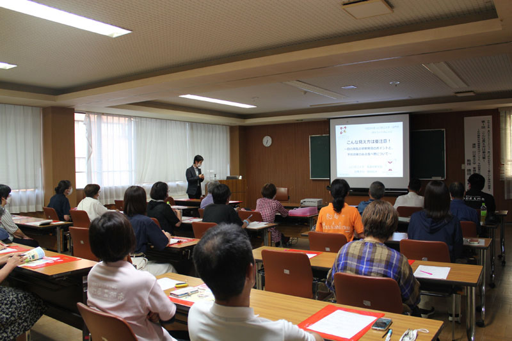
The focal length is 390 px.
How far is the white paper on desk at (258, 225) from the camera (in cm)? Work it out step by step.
Edges: (246, 226), (270, 226)
Real size ~ 30.6 cm
Size in the image = 270 - 246 = 24 px
Distance from the camera = focal length * real size / size in the image = 390 * 30.6 / 24 = 497.2 cm
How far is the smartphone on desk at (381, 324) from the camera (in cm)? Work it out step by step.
Edges: (372, 324), (391, 324)
Real size ~ 8.0 cm
Size in the image = 391 - 372 = 19 px
Distance from the camera = focal length * real size / size in the image = 390 * 8.0 / 19 = 164.2 cm
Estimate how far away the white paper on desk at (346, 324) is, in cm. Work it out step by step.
Edges: (307, 328), (377, 317)
Real size ~ 31.2 cm
Size in the image = sqrt((377 - 307)**2 + (328 - 317)**2) = 71 px
Distance from the camera = focal length * real size / size in the image = 390 * 31.2 / 71 = 171.4 cm
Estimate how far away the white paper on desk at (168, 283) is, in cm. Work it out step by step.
Edges: (160, 287), (183, 281)
Real size ~ 14.2 cm
Size in the image = sqrt((183 - 160)**2 + (287 - 281)**2) = 24 px
Distance from the camera = focal length * real size / size in the image = 390 * 14.2 / 24 = 230.8 cm
